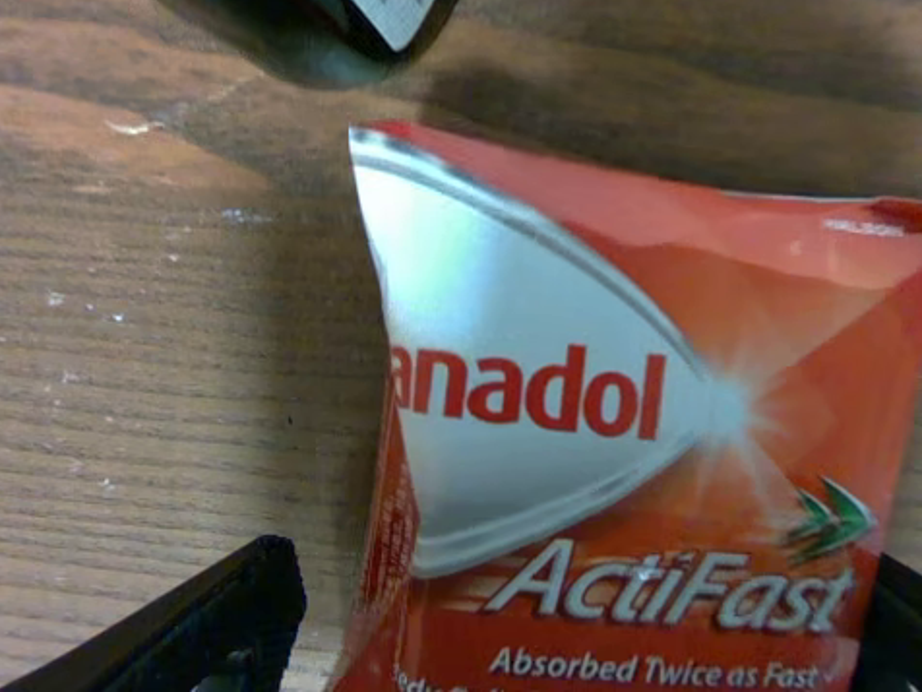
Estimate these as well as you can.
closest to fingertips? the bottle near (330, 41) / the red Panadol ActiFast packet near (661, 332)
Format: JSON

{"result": "red Panadol ActiFast packet"}

